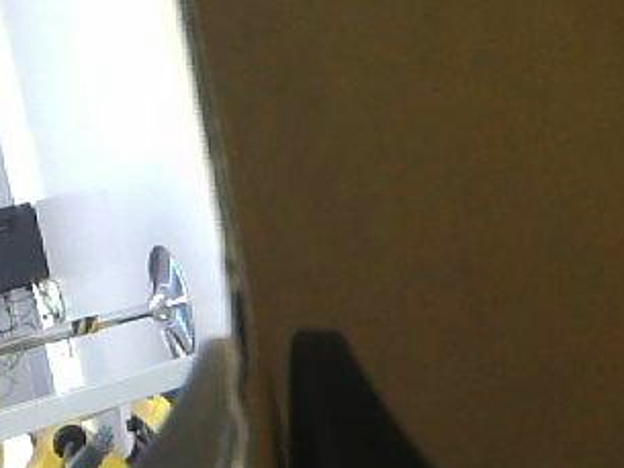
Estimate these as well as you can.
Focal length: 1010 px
Estimate the distance between the camera and pixel <373, 356>. Give it in inches. 6.5 inches.
Which is further into the scene, pixel <58, 415> or pixel <367, 401>? Pixel <58, 415>.
Tell me the distance from the viewpoint to pixel <316, 346>. Give it in inches. 4.5 inches.
Tell me the distance from the viewpoint to pixel <334, 436>. Give it in inches. 3.7 inches.
How far does pixel <322, 464> lie from the point of view of this shot in inches? 3.5 inches.
